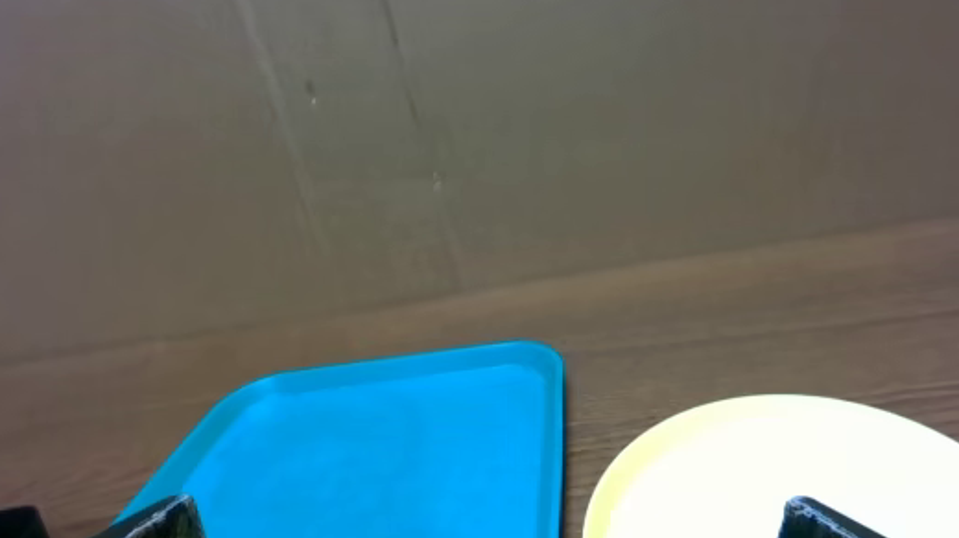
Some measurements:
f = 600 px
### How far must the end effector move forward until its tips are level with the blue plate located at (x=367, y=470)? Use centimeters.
25.2

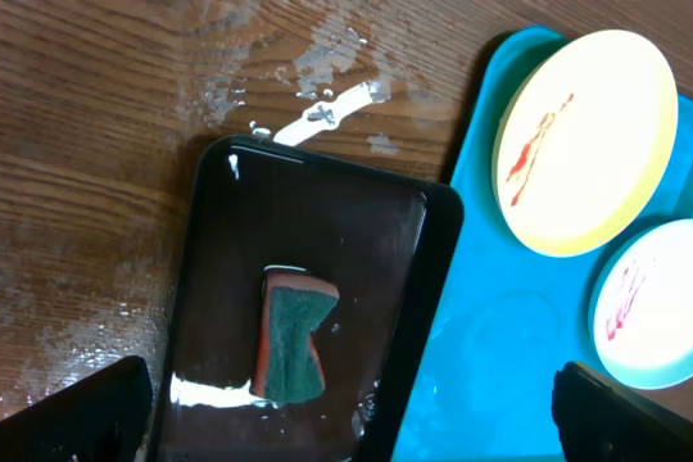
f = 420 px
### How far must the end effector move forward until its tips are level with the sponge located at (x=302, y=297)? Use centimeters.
17.4

